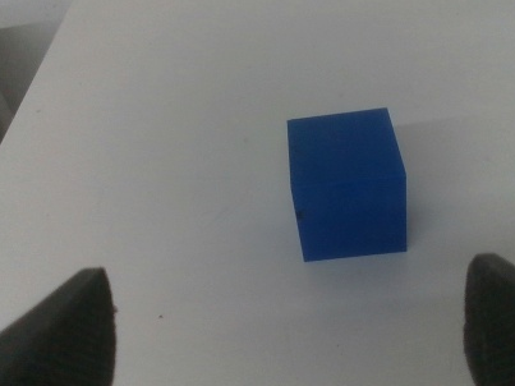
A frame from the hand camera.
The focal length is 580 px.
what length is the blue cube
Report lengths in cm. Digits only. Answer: 6.5
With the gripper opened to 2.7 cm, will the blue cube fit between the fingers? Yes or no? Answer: No.
